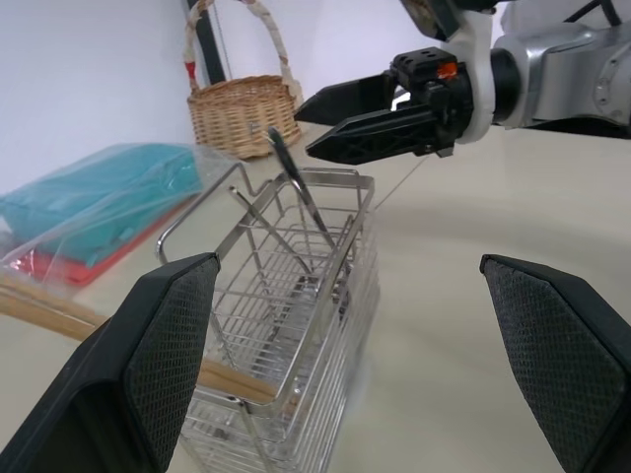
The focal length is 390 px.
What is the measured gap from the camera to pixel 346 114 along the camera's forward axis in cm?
27.2

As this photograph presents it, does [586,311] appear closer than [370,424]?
Yes

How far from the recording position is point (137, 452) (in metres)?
0.062

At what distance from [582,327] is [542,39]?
0.226m

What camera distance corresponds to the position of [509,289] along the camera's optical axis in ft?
0.292

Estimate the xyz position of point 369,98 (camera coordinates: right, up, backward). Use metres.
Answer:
(0.037, 0.098, -0.269)

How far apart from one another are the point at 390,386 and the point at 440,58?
0.228 meters

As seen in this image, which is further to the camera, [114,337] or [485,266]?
[485,266]

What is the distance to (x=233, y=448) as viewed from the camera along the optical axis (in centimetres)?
20.1

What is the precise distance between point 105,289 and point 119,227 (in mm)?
78

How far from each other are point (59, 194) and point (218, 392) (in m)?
0.453

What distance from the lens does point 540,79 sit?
0.747 ft

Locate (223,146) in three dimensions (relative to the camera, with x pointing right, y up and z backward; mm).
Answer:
(-155, 157, -660)

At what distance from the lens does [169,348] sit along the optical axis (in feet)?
0.231

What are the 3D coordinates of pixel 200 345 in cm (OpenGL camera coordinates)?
(-2.6, -2.4, -8.8)

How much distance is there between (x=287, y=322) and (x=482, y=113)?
0.216 metres

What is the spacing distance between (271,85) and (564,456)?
0.778 metres

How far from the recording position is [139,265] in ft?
1.578

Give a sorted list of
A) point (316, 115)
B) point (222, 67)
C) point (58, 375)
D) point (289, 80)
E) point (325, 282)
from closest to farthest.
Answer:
1. point (58, 375)
2. point (325, 282)
3. point (316, 115)
4. point (289, 80)
5. point (222, 67)

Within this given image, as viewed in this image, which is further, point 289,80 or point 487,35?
point 289,80

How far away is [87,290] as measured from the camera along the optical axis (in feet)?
1.511

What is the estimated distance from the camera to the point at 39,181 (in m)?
0.531

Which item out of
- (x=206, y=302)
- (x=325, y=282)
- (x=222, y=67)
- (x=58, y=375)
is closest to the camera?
(x=58, y=375)
